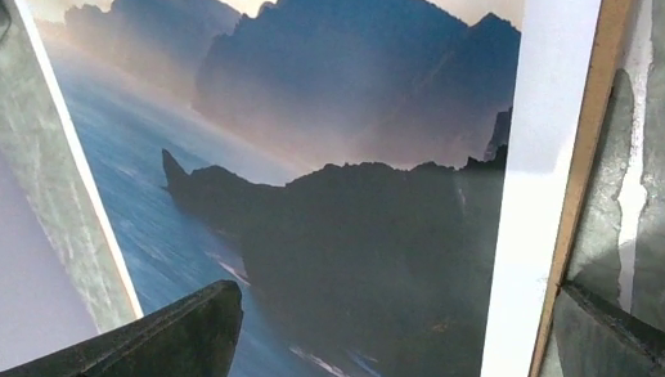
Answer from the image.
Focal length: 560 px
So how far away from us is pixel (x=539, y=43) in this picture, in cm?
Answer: It's about 11.7 cm away.
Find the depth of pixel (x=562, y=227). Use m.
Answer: The depth is 0.133 m.
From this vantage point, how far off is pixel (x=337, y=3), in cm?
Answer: I'd say 15.6 cm.
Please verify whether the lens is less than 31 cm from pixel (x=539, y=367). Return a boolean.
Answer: True
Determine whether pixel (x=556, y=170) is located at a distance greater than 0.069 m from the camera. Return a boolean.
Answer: True
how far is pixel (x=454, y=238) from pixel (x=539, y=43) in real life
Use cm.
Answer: Approximately 6.5 cm.
